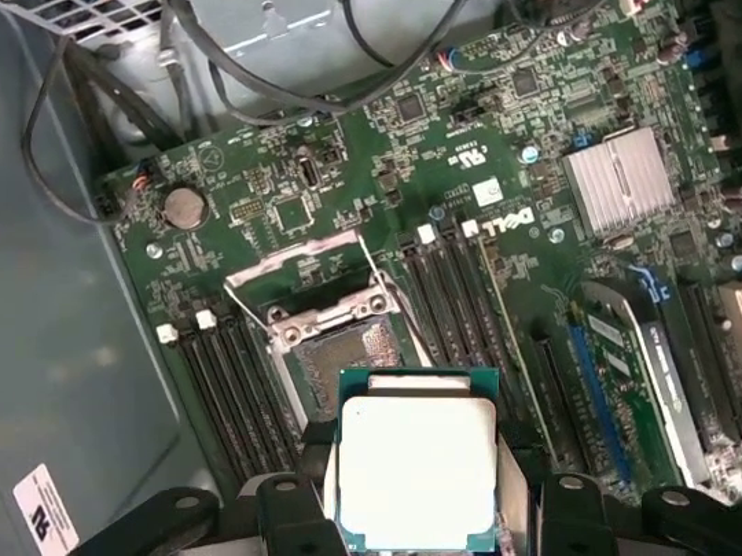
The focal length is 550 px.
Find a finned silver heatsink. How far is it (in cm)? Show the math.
Location: (619, 177)
Edge pixels: (576, 198), (664, 166)
Apparent span = √((664 − 576)² + (198 − 166)²) = 94 px
Physical span ≈ 4.7 cm
Distance = focal length × physical span / apparent span = 550 × 4.7 / 94 = 27.5 cm
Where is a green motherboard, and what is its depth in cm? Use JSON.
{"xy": [536, 220], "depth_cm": 28.1}
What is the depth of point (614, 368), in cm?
24.3
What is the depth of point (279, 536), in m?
0.088
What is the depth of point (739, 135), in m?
0.264
